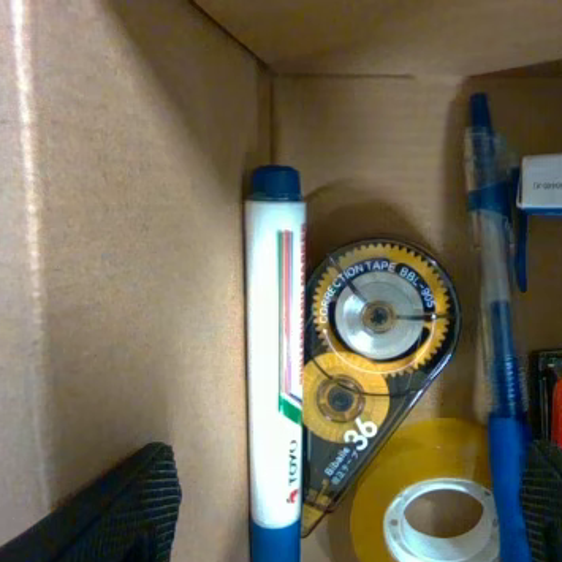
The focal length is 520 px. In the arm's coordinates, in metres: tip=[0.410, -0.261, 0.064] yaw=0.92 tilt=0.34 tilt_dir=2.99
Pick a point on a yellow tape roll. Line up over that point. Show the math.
Yellow tape roll: at (434, 451)
Where the gripper would land: (385, 371)
Offset right in the image ≈ 0.015 m
Offset up in the image ≈ -0.025 m
Image right, in the arm's axes = (cos(yaw), sin(yaw)) = (cos(0.92), sin(0.92)) = (0.606, 0.796)
Image up, in the arm's axes = (-sin(yaw), cos(yaw)) = (-0.796, 0.606)
Move = offset right · image right + offset up · image up = 0.015 · (0.606, 0.796) + (-0.025) · (-0.796, 0.606) = (0.029, -0.003) m
New position = tip + move = (0.410, -0.261) + (0.029, -0.003) = (0.439, -0.264) m
Distance to move = √(0.029² + (-0.003)²) = 0.029 m
Lined up before the move (within 0.02 m)? 0.029 ≥ 0.02, so no
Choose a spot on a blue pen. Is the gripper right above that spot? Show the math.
Blue pen: at (489, 206)
Where the gripper would land: (385, 371)
Offset right in the image ≈ 0.029 m
Offset up in the image ≈ 0.048 m
Image right, in the arm's axes = (cos(yaw), sin(yaw)) = (cos(0.92), sin(0.92)) = (0.606, 0.796)
Image up, in the arm's axes = (-sin(yaw), cos(yaw)) = (-0.796, 0.606)
Move = offset right · image right + offset up · image up = 0.029 · (0.606, 0.796) + 0.048 · (-0.796, 0.606) = (-0.021, 0.052) m
New position = tip + move = (0.410, -0.261) + (-0.021, 0.052) = (0.389, -0.209) m
Distance to move = √((-0.021)² + 0.052²) = 0.056 m
Lined up (within 0.02 m)? 0.056 ≥ 0.02, so no
